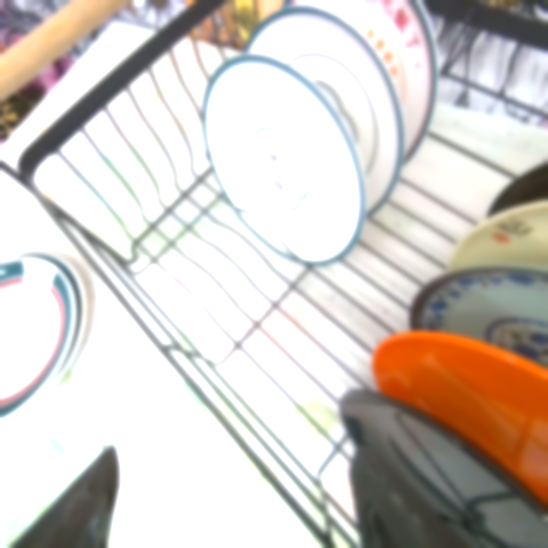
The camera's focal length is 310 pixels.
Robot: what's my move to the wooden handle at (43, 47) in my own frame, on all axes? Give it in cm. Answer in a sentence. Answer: Seen from the gripper's frame, the fingertips reach the wooden handle at (43, 47) by moving 13.2 centimetres to the left, 13.4 centimetres up and 20.6 centimetres forward.
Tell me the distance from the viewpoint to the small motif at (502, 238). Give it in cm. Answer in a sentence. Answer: Along the camera's viewing axis, the small motif at (502, 238) is 22.3 centimetres out.
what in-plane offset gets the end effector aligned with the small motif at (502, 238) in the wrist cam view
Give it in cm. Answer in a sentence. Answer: To face the small motif at (502, 238) head-on, the hand should translate 19.7 centimetres to the right and 1.9 centimetres up.
